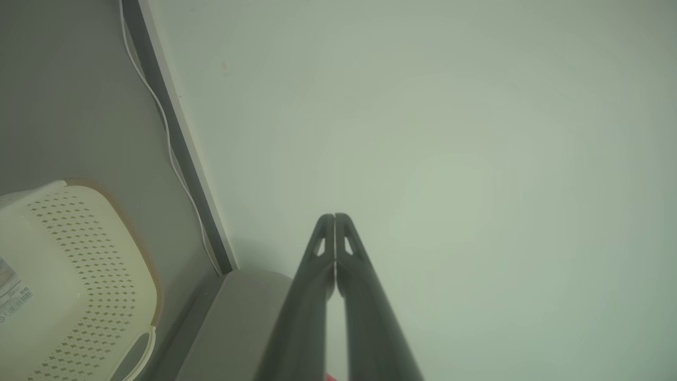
**Question:** If I'm looking through this camera, how far away is the spot at pixel [231, 44]? Give it in mm.
**Answer:** 604 millimeters.

**Question:** Is the spot at pixel [448, 57] more remote from the camera than the spot at pixel [456, 140]? Yes or no?
**Answer:** No.

**Question:** Depth to the spot at pixel [57, 239], please. Give it in mm.
**Answer:** 403 millimeters.

**Question:** What's the camera depth reading for the spot at pixel [523, 360]? Give it in mm.
**Answer:** 1110 millimeters.

